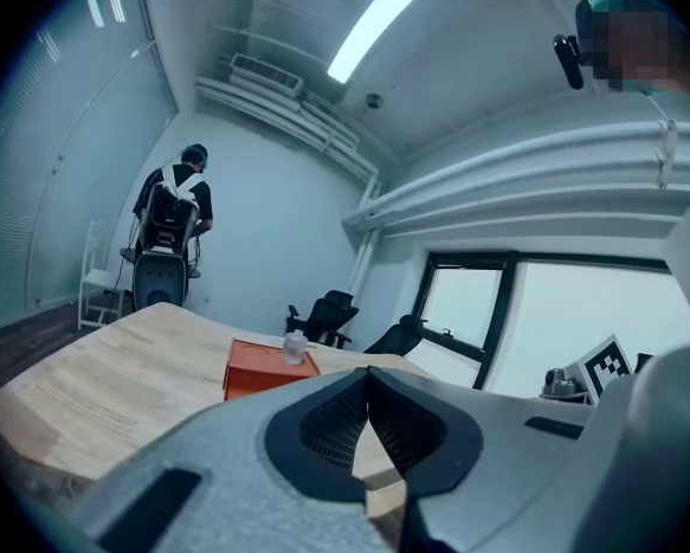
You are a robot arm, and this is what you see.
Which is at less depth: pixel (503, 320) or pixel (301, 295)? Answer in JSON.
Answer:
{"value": "pixel (503, 320)"}
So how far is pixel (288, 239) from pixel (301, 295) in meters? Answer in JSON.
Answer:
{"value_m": 0.78}
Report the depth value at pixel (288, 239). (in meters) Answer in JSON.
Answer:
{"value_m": 2.33}
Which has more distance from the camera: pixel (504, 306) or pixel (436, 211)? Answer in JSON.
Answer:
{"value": "pixel (436, 211)"}
